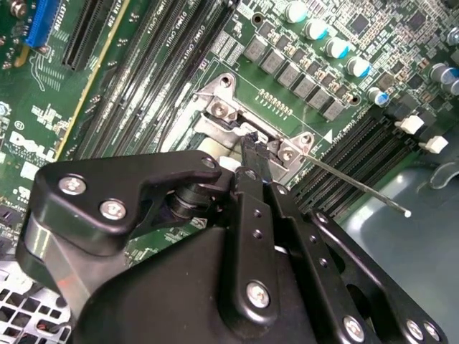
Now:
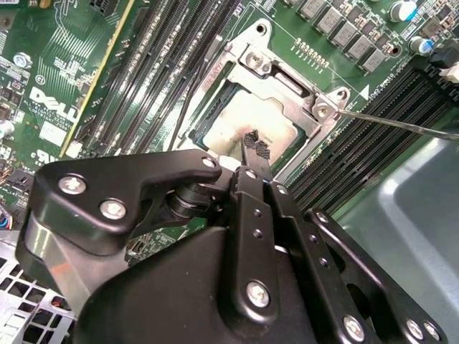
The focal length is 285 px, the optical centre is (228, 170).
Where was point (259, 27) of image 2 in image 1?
[224, 79]
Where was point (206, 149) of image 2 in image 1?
hidden
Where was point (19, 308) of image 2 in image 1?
[4, 333]
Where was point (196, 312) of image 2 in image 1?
on the gripper
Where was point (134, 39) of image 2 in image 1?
[105, 93]
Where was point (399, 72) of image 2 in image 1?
[360, 118]
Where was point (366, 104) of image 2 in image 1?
[330, 147]
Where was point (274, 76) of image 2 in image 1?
[240, 125]
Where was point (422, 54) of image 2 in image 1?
[379, 105]
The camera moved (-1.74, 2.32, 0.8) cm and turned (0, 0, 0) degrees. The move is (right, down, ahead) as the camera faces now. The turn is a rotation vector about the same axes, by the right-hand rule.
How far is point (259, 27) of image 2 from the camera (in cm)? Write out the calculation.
Same point in image 1: (224, 79)
Lens distortion: small
Without the rotation = (224, 79) rotated by (0, 0, 0) degrees = (224, 79)
Disparity in y = 79 - 27 = 52 px
Pixels from centre = 79 - 170 = -91 px
Depth = (focal length * move down - pixels from centre * move ahead) / disparity = (285 * 2.32 - (-91) * 0.8) / 52 = (661.2 - (-72.8)) / 52 = 734 / 52 = 14.1 cm
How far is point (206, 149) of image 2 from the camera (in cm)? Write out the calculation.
Same point in image 1: hidden, so can't triangulate
Estimated depth: about 16.5 cm
